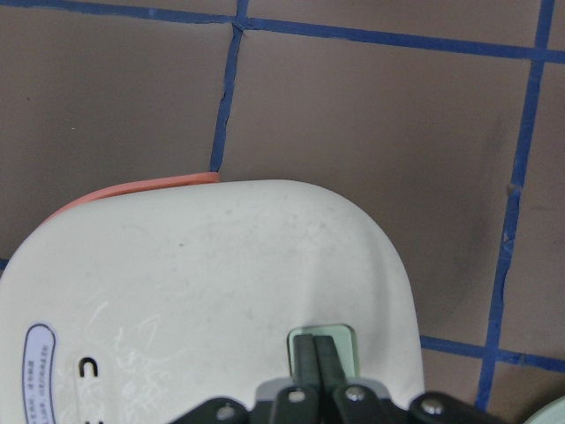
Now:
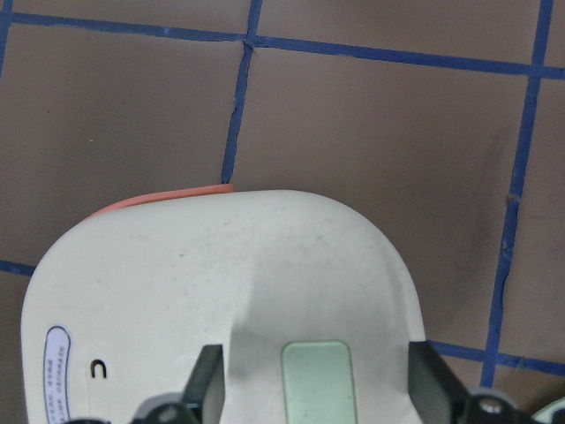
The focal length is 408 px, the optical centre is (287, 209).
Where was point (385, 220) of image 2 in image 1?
[381, 211]
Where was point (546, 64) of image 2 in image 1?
[549, 47]
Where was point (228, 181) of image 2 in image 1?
[217, 170]
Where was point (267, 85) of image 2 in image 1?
[258, 69]
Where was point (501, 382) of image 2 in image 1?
[501, 380]
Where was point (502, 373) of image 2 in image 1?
[502, 370]
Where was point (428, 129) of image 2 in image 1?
[426, 116]
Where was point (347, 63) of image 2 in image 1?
[341, 46]
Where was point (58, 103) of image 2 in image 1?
[39, 89]
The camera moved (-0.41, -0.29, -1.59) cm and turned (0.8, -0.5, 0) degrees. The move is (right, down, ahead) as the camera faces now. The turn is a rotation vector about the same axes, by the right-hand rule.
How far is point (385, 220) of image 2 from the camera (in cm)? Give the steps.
In image 1: (381, 211)
Lens distortion: small
With the camera's turn undone = (381, 211) rotated by (-0.8, 0.5, 0) degrees = (385, 217)
Disparity in y = 217 - 220 = -3 px, too small to triangulate
Depth by eye ~ 34.9 cm
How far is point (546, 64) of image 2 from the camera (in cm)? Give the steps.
In image 1: (549, 47)
Lens distortion: small
With the camera's turn undone = (549, 47) rotated by (-0.8, 0.5, 0) degrees = (553, 53)
Disparity in y = 53 - 64 = -11 px
Pixels from centre = 53 - 209 = -156 px
Depth = (focal length * move down - pixels from centre * move ahead) / disparity = (408 * (-0.29) - (-156) * (-1.59)) / (-11) = (-118.32 - 248.04) / (-11) = -366.36 / (-11) = 33.3 cm
